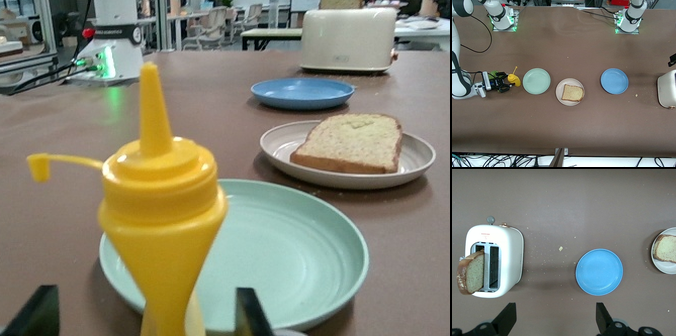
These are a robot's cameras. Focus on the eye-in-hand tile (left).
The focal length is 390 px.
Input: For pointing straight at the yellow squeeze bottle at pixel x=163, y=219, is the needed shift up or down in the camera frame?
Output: up
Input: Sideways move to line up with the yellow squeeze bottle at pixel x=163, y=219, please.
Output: 0.007m to the right
